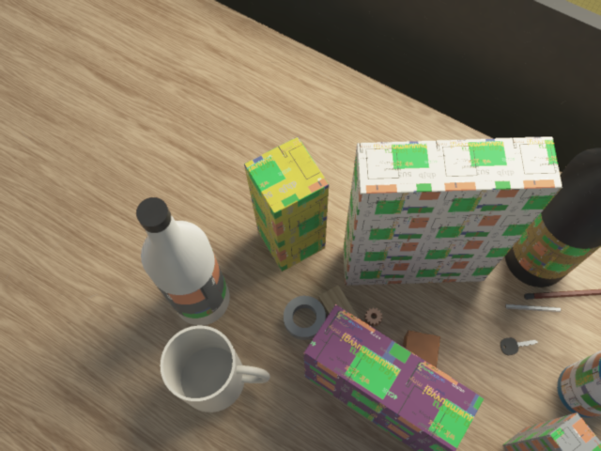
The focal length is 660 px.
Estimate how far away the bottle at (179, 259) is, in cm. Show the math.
Real size ≈ 7.3 cm
Endpoints: (148, 275), (210, 245)
Apparent size = sqrt((210 - 148)^2 + (275 - 245)^2) = 69 px
Distance = focal length * real size / apparent size = 660 * 7.3 / 69 = 69.8 cm
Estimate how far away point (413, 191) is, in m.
0.617
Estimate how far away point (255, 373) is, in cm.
76.1
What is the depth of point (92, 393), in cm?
84.9
